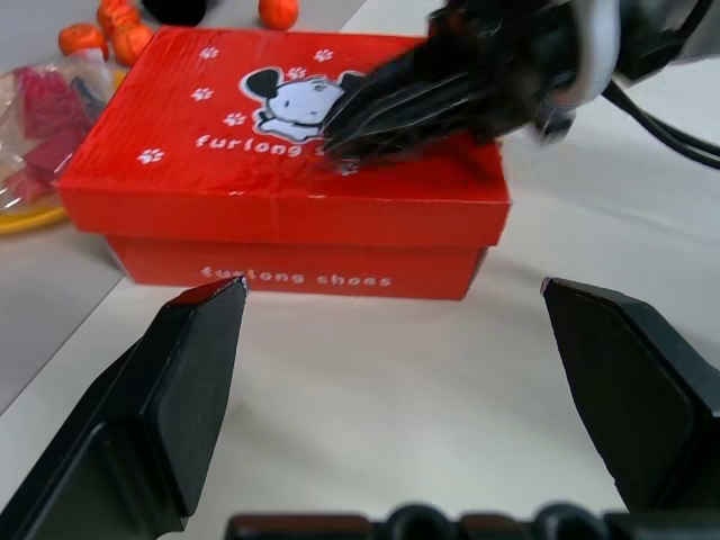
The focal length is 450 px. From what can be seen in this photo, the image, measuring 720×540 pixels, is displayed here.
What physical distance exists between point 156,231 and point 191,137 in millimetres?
47

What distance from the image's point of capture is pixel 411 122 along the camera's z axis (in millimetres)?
173

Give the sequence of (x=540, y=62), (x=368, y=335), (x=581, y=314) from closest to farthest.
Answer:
(x=581, y=314)
(x=540, y=62)
(x=368, y=335)

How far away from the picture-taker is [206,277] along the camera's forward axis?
232mm

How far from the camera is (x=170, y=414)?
0.063 m

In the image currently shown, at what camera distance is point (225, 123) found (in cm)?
21.2

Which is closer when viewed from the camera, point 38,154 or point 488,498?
point 488,498

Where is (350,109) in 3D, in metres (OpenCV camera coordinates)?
(-0.004, -0.068, 0.187)

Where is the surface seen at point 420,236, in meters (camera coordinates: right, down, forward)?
(0.027, -0.015, 0.197)

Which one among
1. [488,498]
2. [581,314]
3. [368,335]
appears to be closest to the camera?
[581,314]

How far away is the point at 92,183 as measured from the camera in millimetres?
185

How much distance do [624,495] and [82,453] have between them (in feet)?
0.271

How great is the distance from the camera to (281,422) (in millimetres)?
201

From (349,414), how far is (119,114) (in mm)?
183

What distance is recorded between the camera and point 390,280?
0.229 metres

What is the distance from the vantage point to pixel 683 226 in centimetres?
27.8

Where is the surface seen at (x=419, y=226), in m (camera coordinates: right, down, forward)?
(0.026, -0.019, 0.192)

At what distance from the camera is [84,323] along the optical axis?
0.749 ft

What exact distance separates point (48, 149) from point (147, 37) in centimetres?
16.7

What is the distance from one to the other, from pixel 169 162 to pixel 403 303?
0.134 m

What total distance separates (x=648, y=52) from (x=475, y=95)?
0.204 feet

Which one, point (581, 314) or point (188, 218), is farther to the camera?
point (188, 218)

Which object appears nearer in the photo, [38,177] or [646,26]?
[646,26]
